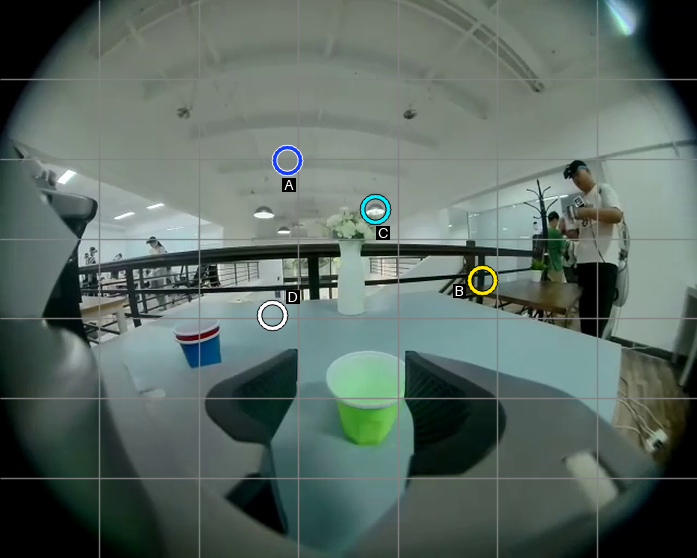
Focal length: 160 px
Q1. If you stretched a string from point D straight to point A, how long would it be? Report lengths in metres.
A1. 4.91

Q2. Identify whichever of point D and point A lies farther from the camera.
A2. point A

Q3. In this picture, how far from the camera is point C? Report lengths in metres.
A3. 4.60

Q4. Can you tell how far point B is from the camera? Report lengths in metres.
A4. 1.29

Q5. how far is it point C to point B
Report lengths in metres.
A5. 3.86

